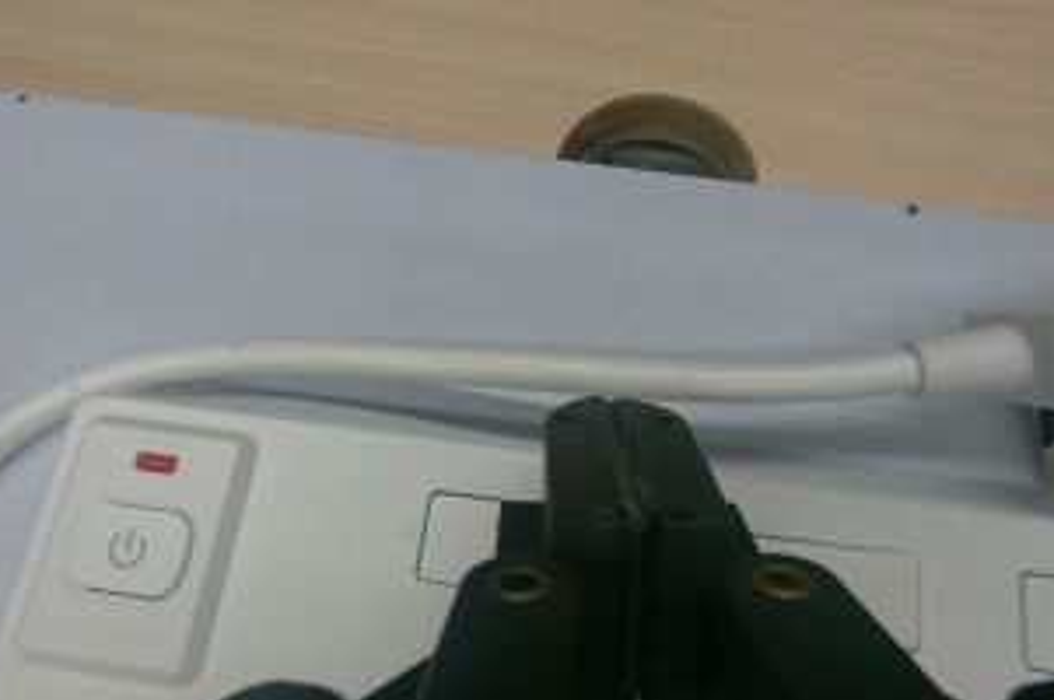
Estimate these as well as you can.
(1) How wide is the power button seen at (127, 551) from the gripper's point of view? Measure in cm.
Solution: approx. 1.2 cm
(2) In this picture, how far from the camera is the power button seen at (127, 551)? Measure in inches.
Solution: approx. 4.5 in
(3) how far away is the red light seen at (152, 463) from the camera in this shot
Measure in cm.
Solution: approx. 11.8 cm
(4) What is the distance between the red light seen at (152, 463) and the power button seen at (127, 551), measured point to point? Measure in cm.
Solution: approx. 1.4 cm
